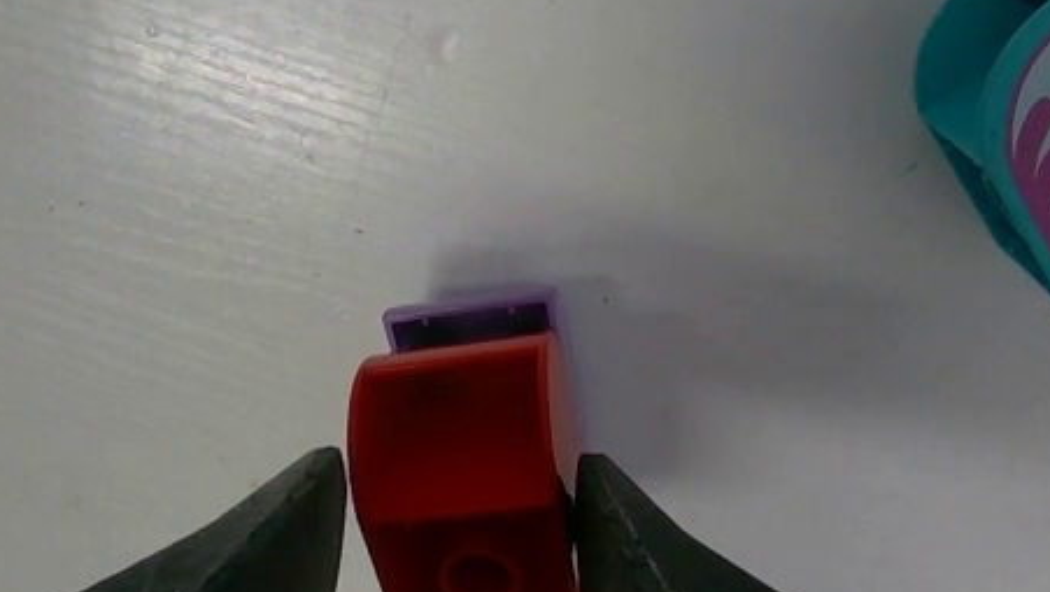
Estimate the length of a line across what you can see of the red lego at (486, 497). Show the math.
Physical size ≈ 3.1 cm
Edges: (354, 509), (565, 491)
Size in the image = √((565 − 354)² + (509 − 491)²) = 212 px
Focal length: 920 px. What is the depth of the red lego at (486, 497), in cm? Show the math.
Distance from the camera = focal length × physical size / size in the image = 920 × 3.1 / 212 = 13.5 cm
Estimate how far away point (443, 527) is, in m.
0.137
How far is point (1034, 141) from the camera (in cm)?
13.2
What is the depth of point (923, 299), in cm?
17.8
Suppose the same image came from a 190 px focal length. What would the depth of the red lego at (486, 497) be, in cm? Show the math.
Distance from the camera = focal length × physical size / size in the image = 190 × 3.1 / 212 = 2.8 cm
